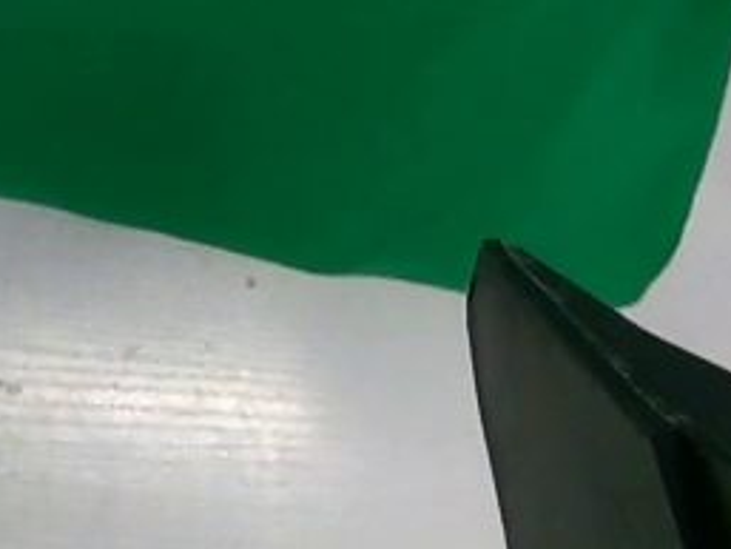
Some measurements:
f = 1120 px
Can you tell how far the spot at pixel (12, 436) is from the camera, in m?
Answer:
0.313 meters.
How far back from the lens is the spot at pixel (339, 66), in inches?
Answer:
The camera is 11.2 inches from the spot at pixel (339, 66).
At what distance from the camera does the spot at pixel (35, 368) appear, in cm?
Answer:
30.9 centimeters, roughly.
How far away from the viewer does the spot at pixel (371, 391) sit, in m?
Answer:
About 0.371 meters from the camera.
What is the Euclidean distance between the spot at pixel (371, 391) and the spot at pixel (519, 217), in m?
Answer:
Best guess: 0.078 meters.
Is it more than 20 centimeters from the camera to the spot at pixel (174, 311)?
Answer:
Yes
